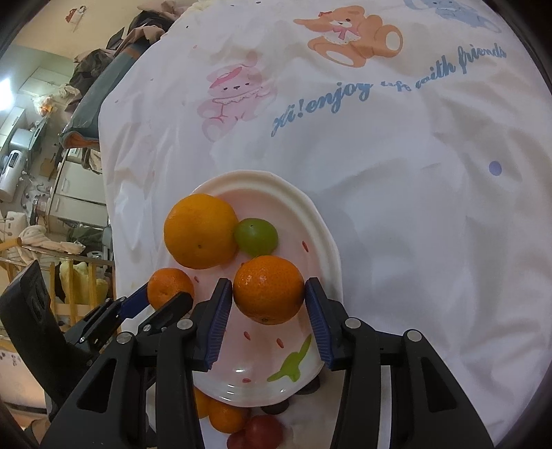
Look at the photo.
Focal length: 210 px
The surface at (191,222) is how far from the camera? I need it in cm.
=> 15.4 cm
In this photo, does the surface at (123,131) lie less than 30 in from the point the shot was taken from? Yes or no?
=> Yes
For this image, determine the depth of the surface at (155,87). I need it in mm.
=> 360 mm
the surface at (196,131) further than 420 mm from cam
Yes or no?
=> No
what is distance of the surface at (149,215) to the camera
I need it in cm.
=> 25.7 cm
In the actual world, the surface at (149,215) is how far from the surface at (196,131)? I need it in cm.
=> 12.8 cm
